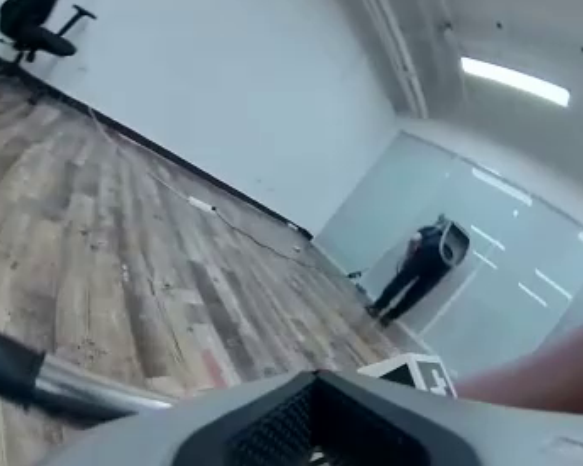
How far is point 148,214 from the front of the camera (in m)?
1.273

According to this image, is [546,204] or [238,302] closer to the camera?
[238,302]

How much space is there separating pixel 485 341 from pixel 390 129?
341.9cm

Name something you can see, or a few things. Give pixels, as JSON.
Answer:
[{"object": "tube", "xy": [97, 400]}]

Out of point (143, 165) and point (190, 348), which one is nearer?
point (190, 348)

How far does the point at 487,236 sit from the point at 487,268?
399 mm

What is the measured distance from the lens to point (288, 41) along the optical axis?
2.486 m

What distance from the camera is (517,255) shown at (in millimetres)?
2318

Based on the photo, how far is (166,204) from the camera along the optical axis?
156.2 centimetres

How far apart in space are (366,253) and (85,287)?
3292mm

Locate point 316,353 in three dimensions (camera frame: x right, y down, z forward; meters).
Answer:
(0.116, 0.585, 1.164)

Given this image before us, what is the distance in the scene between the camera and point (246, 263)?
5.295ft

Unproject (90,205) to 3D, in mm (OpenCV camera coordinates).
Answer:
(-859, -125, 956)

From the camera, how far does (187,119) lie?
240.7 centimetres

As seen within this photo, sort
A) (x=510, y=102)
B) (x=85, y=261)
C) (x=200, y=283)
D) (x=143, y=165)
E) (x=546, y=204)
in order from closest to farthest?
1. (x=85, y=261)
2. (x=200, y=283)
3. (x=143, y=165)
4. (x=546, y=204)
5. (x=510, y=102)

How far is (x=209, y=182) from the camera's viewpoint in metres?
2.909

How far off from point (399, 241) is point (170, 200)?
277.5cm

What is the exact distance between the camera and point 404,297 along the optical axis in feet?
8.692
